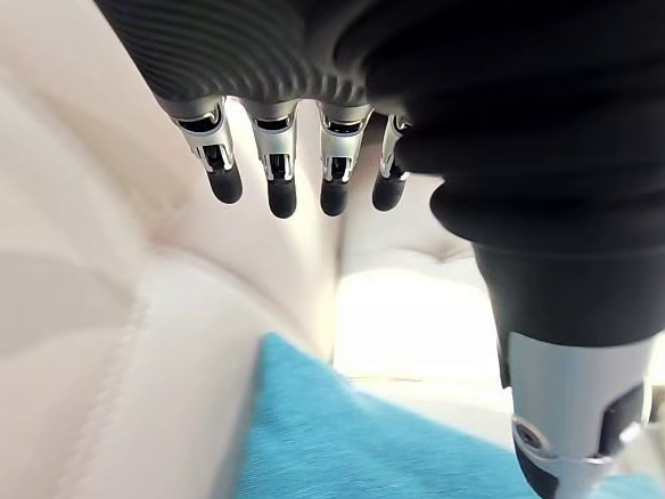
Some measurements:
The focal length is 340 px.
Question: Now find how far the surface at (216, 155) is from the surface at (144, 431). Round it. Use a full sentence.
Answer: distance from the surface at (144, 431) to the surface at (216, 155) is roughly 12 centimetres

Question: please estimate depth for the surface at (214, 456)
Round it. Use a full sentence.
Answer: In camera coordinates, the surface at (214, 456) has a depth of 18 centimetres.

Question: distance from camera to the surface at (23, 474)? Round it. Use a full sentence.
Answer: The depth of the surface at (23, 474) is 11 centimetres.

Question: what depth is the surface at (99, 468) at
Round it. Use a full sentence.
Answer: The depth of the surface at (99, 468) is 13 centimetres.

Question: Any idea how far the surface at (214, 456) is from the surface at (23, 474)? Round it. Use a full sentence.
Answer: Measured point to point, the surface at (214, 456) and the surface at (23, 474) are 9 centimetres apart.

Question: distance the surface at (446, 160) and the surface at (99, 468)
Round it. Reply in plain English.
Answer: Straight-line distance, the surface at (446, 160) to the surface at (99, 468): 15 centimetres.

